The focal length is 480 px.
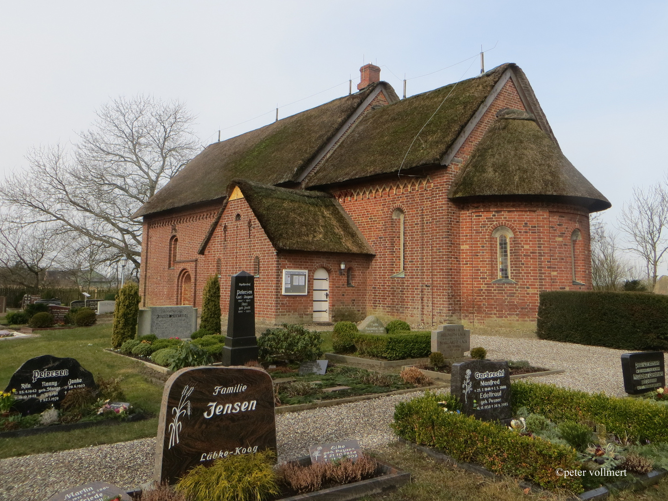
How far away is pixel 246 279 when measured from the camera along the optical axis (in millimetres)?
9519

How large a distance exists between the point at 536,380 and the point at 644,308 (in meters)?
5.76

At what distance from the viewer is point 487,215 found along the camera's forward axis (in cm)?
1627

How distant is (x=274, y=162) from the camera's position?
2256 cm

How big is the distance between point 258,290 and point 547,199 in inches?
405

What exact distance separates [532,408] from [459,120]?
12969 mm

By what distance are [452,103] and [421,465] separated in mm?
16195

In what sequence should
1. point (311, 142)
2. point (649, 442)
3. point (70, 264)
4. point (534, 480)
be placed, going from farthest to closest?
1. point (70, 264)
2. point (311, 142)
3. point (649, 442)
4. point (534, 480)

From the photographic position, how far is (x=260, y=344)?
10091 mm

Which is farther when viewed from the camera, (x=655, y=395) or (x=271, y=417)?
(x=655, y=395)

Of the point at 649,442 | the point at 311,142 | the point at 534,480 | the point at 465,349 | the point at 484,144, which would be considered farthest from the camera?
the point at 311,142

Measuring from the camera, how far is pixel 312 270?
1726 cm

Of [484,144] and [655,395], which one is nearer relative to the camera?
[655,395]

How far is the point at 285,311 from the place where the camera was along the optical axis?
16520 mm

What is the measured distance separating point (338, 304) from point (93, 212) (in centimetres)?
2064

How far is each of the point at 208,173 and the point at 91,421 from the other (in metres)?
22.6

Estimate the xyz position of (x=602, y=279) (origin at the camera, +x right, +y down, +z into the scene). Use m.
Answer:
(18.67, 1.98, 33.42)

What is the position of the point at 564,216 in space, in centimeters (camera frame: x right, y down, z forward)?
(772, -114, 1609)

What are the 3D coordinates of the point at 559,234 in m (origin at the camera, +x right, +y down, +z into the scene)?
(7.47, -0.55, 15.95)

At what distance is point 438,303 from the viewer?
16.4 meters

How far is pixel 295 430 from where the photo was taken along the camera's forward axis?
19.6ft

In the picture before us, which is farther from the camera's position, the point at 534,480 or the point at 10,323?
the point at 10,323

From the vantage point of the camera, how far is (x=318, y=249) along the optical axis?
16965 millimetres
